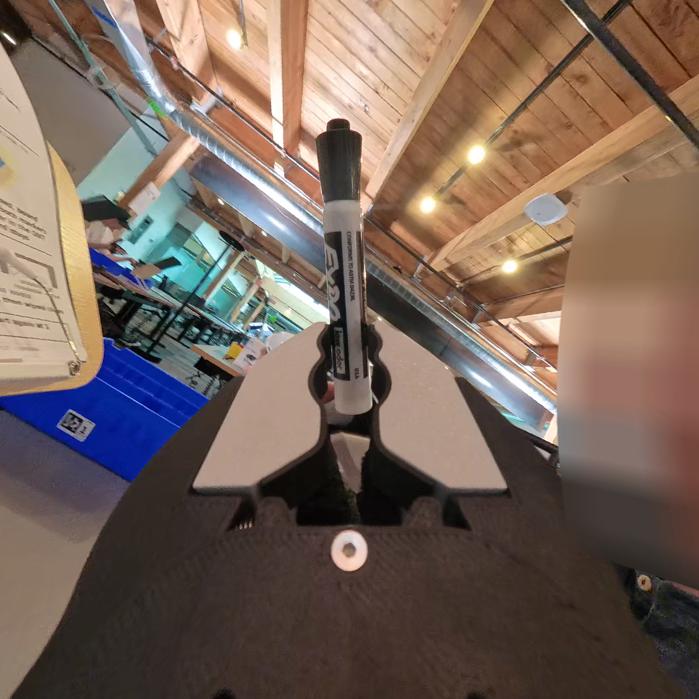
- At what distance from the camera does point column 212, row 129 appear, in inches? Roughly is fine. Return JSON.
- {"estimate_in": 144}
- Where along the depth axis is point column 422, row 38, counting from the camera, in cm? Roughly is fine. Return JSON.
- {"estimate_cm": 213}
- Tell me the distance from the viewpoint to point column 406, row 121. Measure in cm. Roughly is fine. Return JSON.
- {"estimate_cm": 234}
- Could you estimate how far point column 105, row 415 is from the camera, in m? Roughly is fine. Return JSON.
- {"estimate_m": 0.41}
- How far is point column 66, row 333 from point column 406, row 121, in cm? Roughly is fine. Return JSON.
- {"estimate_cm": 285}
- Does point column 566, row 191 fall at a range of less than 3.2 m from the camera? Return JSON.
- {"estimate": true}
